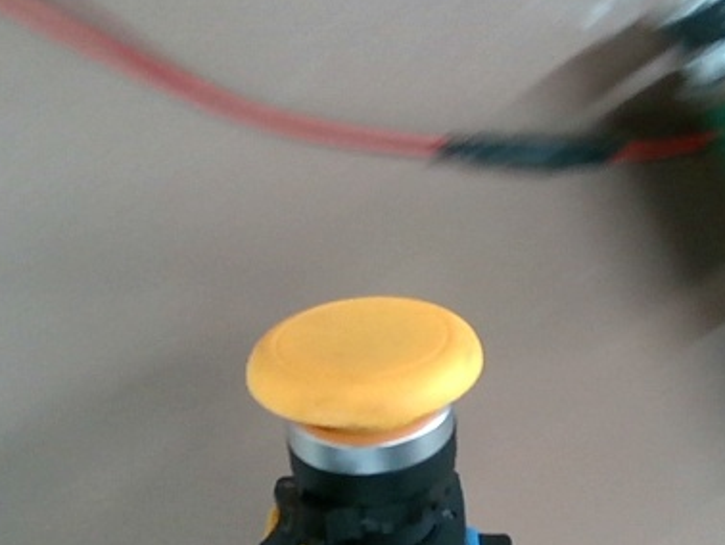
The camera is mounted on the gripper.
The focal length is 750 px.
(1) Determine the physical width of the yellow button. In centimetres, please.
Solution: 3.9 centimetres
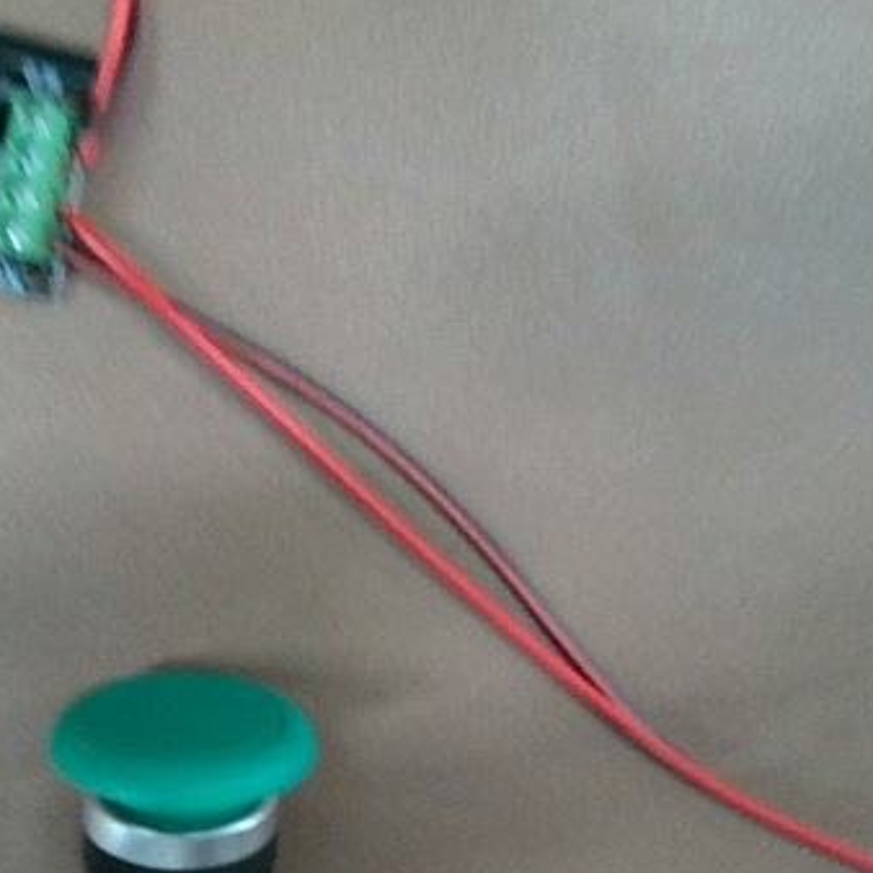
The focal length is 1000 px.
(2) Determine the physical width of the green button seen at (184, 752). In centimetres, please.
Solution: 3.9 centimetres
